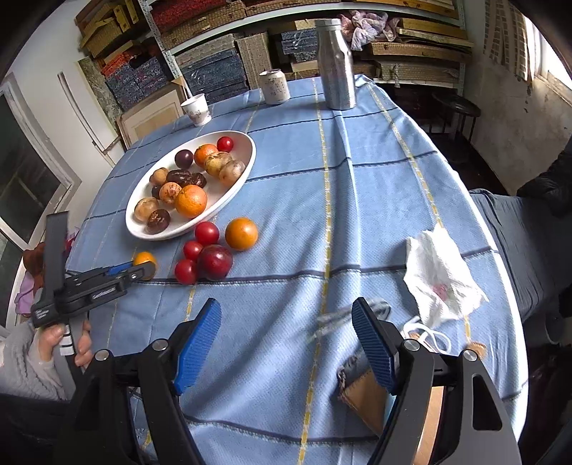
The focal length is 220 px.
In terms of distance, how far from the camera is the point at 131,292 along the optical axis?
0.263 meters

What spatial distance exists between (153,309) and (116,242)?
208mm

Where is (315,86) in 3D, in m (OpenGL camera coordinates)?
(0.076, 0.436, -0.492)

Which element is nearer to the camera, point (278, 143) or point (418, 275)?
point (418, 275)

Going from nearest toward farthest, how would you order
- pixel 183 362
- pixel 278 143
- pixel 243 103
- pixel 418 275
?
pixel 183 362
pixel 418 275
pixel 278 143
pixel 243 103

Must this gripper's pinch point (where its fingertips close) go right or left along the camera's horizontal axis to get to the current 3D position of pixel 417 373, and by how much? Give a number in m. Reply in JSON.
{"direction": "right", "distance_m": 0.043}

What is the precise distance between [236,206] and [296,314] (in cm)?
17.5

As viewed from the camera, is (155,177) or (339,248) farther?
(155,177)

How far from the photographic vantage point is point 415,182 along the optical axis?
24.6 cm

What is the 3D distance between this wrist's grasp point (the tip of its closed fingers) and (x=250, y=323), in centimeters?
9.6

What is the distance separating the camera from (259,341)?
19.4cm

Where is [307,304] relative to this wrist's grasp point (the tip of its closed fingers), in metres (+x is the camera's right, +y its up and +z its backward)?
(0.018, -0.020, -0.072)

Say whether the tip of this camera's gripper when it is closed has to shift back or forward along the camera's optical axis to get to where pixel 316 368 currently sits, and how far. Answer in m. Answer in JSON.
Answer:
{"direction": "forward", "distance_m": 0.035}

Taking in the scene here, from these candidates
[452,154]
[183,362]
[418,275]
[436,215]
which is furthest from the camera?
[452,154]

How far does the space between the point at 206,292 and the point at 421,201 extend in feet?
0.913

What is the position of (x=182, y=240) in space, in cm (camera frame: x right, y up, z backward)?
(-15.1, 0.5, -29.0)

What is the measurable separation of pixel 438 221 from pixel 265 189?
0.231 metres

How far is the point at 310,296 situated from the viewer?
205mm

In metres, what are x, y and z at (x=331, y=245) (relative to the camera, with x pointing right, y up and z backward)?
(0.047, -0.001, -0.232)

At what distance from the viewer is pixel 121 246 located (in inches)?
12.82

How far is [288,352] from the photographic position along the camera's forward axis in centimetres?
18.0

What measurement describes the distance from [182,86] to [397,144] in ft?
4.496

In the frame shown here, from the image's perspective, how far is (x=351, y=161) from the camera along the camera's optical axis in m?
0.298

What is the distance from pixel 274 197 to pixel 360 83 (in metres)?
0.432

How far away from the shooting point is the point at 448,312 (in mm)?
154

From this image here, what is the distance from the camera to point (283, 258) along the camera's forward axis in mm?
238

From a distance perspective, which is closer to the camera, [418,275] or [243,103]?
[418,275]
